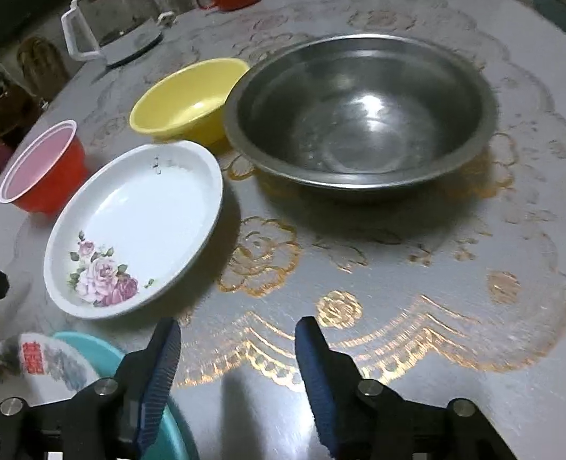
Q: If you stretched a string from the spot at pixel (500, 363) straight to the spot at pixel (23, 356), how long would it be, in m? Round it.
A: 0.27 m.
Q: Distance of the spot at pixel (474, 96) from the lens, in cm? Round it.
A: 17 cm.
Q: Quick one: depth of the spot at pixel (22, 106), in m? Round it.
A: 1.76 m.
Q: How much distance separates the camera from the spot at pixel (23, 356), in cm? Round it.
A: 15 cm.
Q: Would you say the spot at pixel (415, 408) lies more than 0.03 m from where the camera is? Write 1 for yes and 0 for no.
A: 1
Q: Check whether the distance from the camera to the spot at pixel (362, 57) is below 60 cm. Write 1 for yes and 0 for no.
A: 1
